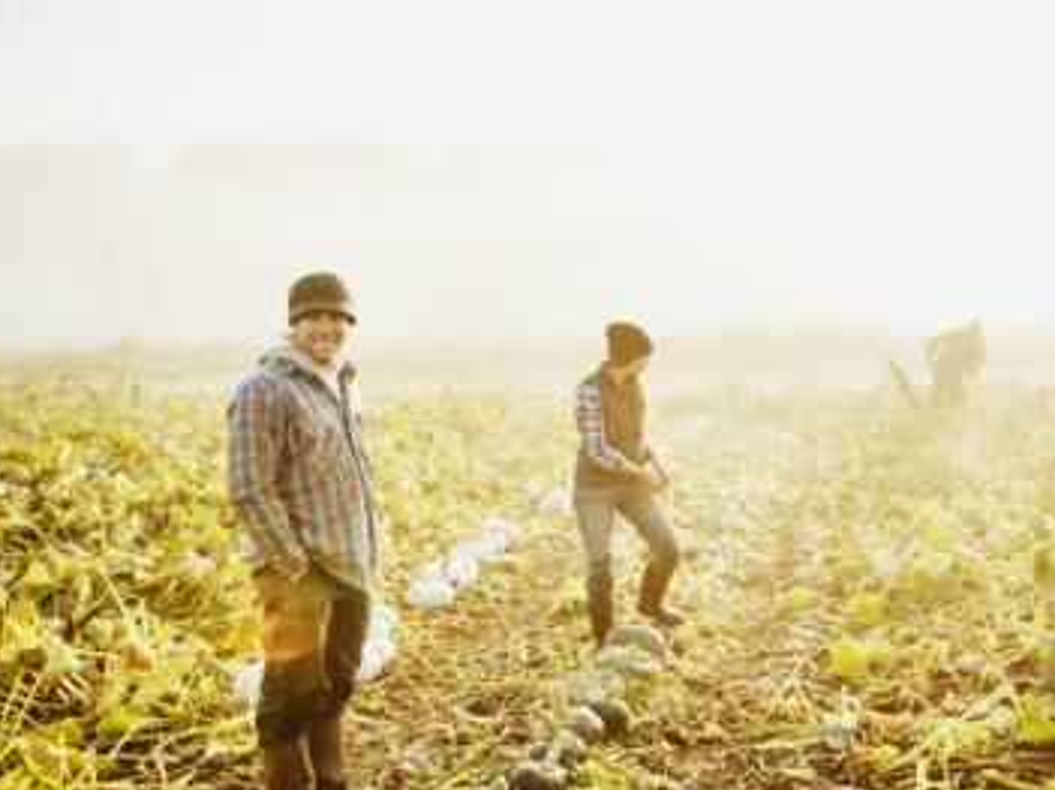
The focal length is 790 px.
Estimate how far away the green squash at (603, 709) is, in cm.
471.9
